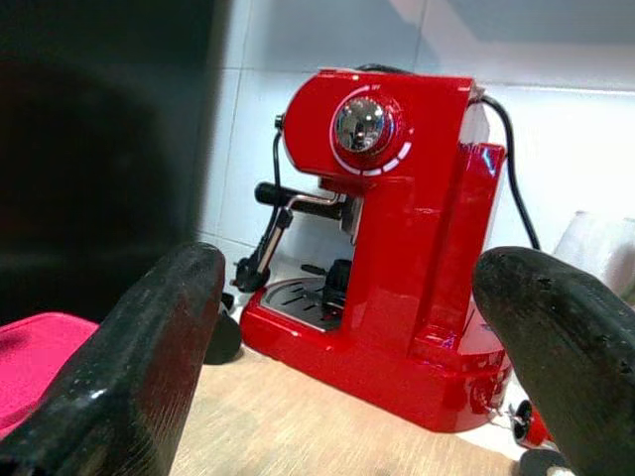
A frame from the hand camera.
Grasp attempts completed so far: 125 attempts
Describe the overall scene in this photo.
A glossy red espresso machine stands on a light wood-look surface in front of a white tiled wall. Two dark gripper fingers reach in from the lower left and right, with a bright pink object at the left edge. A large dark area fills the upper left, and a translucent whitish object is partly visible on the right.

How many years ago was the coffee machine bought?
The photo can't show when the coffee machine was bought, so I can't tell.

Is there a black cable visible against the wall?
Yes, there is.

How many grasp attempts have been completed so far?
So far, 125 grasp attempts have been completed.

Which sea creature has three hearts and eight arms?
The octopus has three hearts and eight arms.

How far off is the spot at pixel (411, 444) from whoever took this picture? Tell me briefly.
29.6 centimetres.

